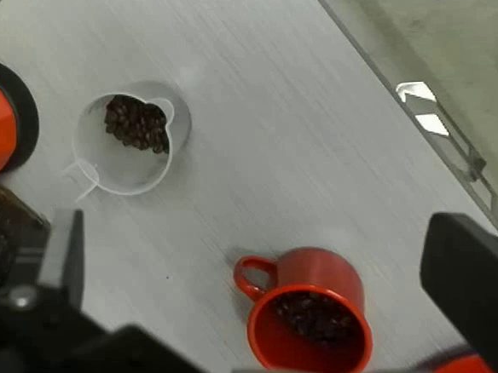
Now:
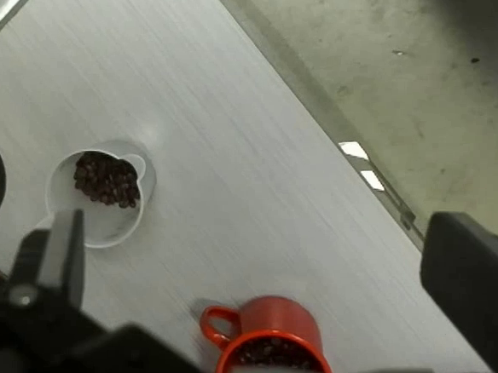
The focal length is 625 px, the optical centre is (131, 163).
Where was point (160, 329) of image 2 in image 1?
[196, 276]
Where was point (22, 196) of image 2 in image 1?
[55, 139]
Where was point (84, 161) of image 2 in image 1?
[115, 104]
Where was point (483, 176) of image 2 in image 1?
out of view
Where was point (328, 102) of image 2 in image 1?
[398, 38]
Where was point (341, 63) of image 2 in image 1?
out of view
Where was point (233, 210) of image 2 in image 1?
[272, 157]
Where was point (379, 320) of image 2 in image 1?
hidden
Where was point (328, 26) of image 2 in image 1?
out of view
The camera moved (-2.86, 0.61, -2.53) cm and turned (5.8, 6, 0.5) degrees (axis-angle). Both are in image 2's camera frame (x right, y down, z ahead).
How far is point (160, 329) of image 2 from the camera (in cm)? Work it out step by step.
Match in image 1: (196, 276)
Lens distortion: small
With the camera's turn undone = (196, 276) rotated by (-5.8, -6, -0.5) degrees = (132, 342)
Parallax in x = 132 - 160 = -28 px
Pixels from centre = 132 - 131 = 1 px
Depth = (focal length * move right - pixels from centre * move ahead) / parallax = (625 * (-2.86) - 1 * (-2.53)) / (-28) = (-1787.5 - (-2.53)) / (-28) = -1784.97 / (-28) = 63.7 cm
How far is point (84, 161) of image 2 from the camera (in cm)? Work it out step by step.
Match in image 1: (115, 104)
Lens distortion: small
With the camera's turn undone = (115, 104) rotated by (-5.8, -6, -0.5) degrees = (49, 168)
Parallax in x = 49 - 84 = -35 px
Pixels from centre = 49 - 131 = -82 px
Depth = (focal length * move right - pixels from centre * move ahead) / parallax = (625 * (-2.86) - (-82) * (-2.53)) / (-35) = (-1787.5 - 207.46) / (-35) = -1994.96 / (-35) = 57.0 cm
